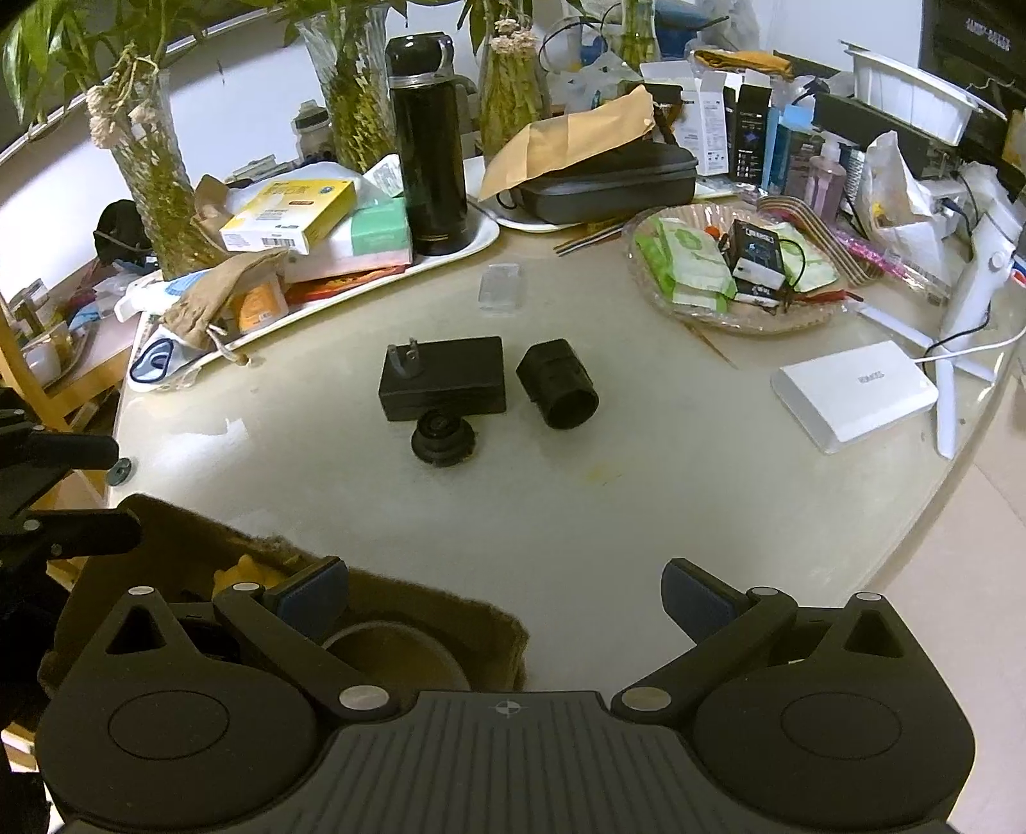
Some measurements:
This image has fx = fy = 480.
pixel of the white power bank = 853,398
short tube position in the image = 557,383
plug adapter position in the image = 443,377
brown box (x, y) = 398,597
